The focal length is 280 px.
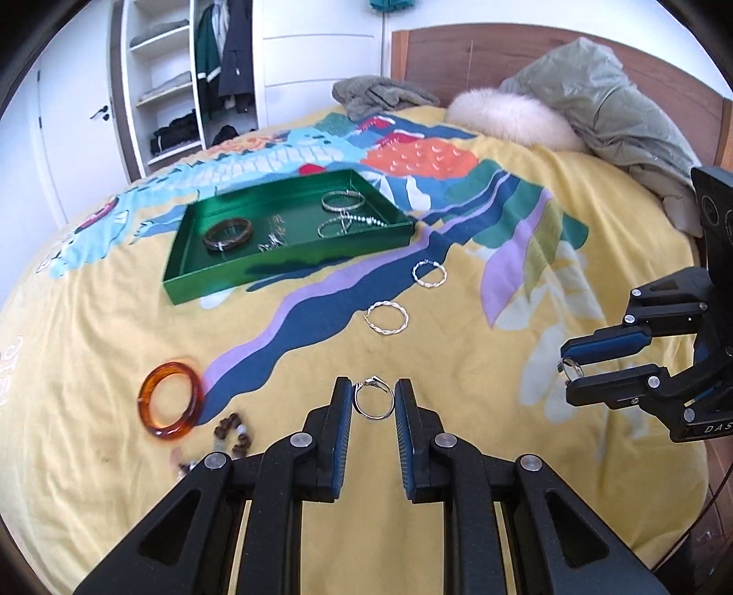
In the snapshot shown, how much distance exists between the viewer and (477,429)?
7.58 inches

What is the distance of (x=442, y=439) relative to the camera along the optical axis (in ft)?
0.261

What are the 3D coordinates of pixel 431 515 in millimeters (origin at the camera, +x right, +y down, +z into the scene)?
(39, 135, 149)

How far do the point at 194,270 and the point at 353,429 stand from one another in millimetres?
280

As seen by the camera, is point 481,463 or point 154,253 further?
point 154,253

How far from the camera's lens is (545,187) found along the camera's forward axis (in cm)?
33.7

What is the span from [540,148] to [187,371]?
0.636 metres

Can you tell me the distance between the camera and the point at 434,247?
0.336 m

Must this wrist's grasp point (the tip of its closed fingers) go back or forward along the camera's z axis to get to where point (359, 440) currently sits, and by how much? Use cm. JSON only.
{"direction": "forward", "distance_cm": 5.6}

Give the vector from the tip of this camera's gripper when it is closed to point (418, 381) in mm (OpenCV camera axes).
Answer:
(37, 21, 91)

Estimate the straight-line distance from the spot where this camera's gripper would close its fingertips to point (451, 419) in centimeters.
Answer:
10.2

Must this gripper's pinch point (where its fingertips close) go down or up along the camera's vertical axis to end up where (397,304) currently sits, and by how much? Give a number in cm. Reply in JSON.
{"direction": "up", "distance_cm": 4.2}

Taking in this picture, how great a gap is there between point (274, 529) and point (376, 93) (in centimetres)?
98.7

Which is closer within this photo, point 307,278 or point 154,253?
point 307,278

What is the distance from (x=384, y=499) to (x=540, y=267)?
305mm

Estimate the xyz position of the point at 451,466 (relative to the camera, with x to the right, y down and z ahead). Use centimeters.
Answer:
(2.2, 4.4, 7.0)

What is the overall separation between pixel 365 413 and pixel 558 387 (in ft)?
0.573

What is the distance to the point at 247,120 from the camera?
1337 mm

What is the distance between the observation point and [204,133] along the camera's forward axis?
1.142m

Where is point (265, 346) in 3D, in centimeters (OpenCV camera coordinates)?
(-9.5, 3.0, 23.6)

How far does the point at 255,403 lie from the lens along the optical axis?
0.203 meters

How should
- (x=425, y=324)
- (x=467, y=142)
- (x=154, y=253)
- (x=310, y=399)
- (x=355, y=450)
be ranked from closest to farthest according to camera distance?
(x=355, y=450) → (x=310, y=399) → (x=425, y=324) → (x=154, y=253) → (x=467, y=142)

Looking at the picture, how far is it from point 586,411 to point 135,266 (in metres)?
0.596

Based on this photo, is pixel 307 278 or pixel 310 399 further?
pixel 307 278

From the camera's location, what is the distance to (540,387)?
0.699ft

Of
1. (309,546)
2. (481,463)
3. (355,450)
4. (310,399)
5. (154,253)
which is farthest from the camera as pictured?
(154,253)

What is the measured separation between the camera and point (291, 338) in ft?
0.789
